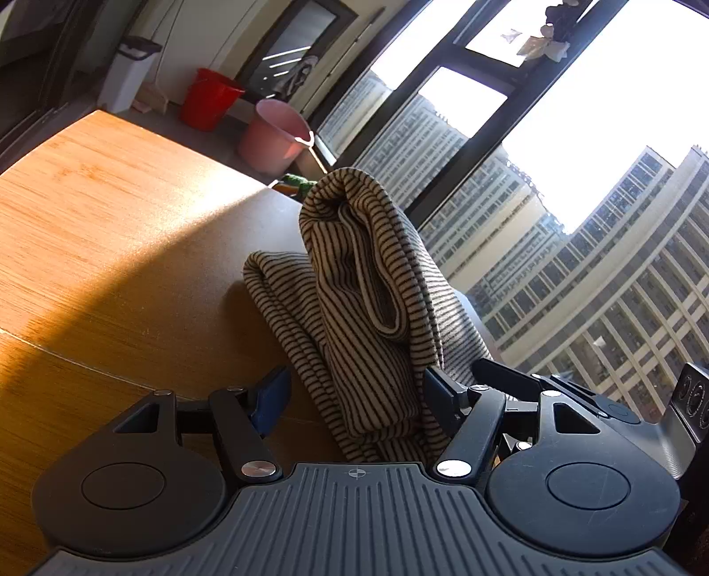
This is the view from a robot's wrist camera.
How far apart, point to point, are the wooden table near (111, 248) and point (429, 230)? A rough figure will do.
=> ~133 centimeters.
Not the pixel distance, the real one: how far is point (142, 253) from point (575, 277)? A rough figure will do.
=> ~113 centimeters.
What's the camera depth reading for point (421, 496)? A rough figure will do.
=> ~5 centimeters.
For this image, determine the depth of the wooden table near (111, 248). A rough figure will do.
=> ~15 centimeters.
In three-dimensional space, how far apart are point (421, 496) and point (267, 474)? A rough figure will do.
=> ~3 centimeters.
